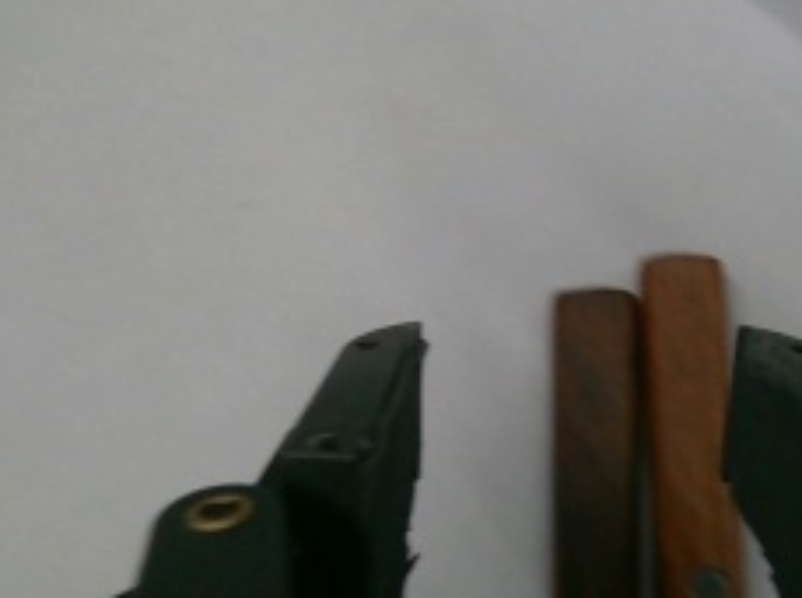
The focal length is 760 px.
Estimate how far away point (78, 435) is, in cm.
14.8
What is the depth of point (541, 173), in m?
0.165
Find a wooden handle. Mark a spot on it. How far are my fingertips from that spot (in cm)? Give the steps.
Where the fingertips would meet: pixel (560, 369), depth ~ 11.2 cm
Wooden handle: pixel (597, 351), depth ~ 13.7 cm
Forward = object depth - fingertip depth = 13.7 - 11.2 = 2.5 cm
Right of the fingertips ~ 0.9 cm
Down from the fingertips ~ -0.2 cm
Total distance = sqrt(forward**2 + right**2 + down**2) = sqrt(2.5**2 + 0.9**2 + (-0.2)**2) = 2.7 cm
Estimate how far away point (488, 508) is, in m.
0.136
